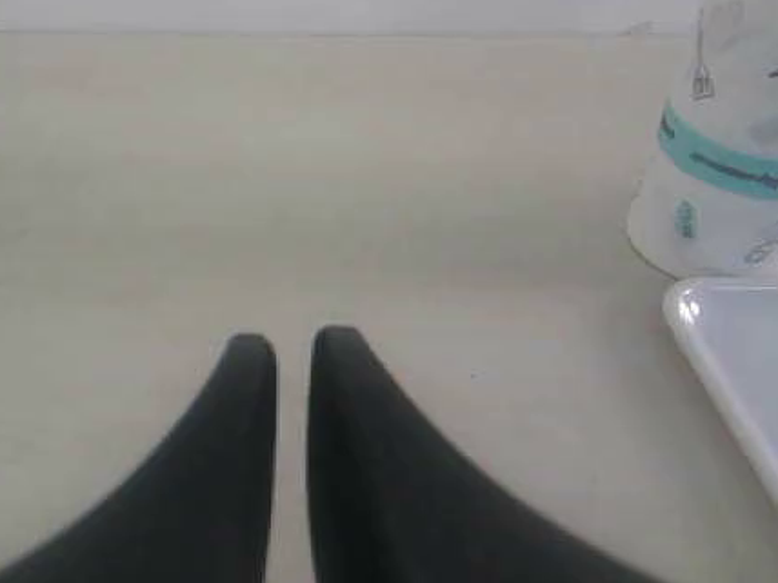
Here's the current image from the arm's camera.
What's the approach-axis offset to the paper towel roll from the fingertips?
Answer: 26.9 cm
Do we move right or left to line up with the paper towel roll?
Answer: right
